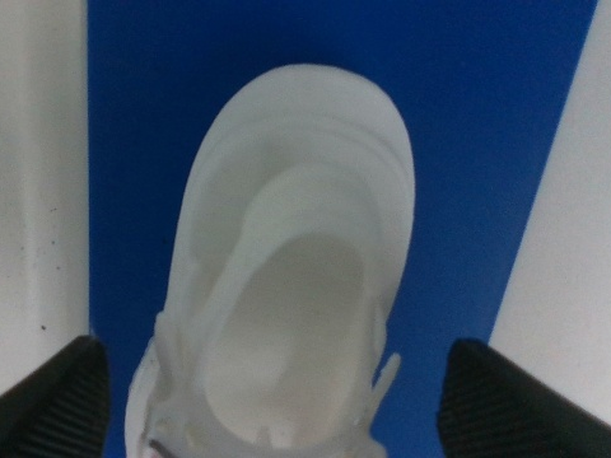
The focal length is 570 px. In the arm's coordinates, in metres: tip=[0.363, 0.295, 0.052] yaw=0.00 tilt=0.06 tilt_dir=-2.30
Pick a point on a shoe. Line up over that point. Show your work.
Shoe: pixel (280, 256)
Going straight down, the gripper lands at: (268, 335)
Offset right in the picture ≈ 0.003 m
Offset up in the picture ≈ 0.020 m
Picture right, in the arm's axes = (cos(yaw), sin(yaw)) = (cos(0.00), sin(0.00)) = (1.000, 0.000)
Picture up, in the arm's axes = (-sin(yaw), cos(yaw)) = (0.000, 1.000)
Move = offset right * picture right + offset up * picture up = 0.003 * (1.000, 0.000) + 0.020 * (0.000, 1.000) = (0.003, 0.020) m
Goal = tip + move = (0.363, 0.295) + (0.003, 0.020) = (0.366, 0.315) m
Distance to move = sqrt(0.003^2 + 0.020^2) = 0.02022 m
Lined up before the move (within 0.02 m)? 0.02022 >= 0.02, so no
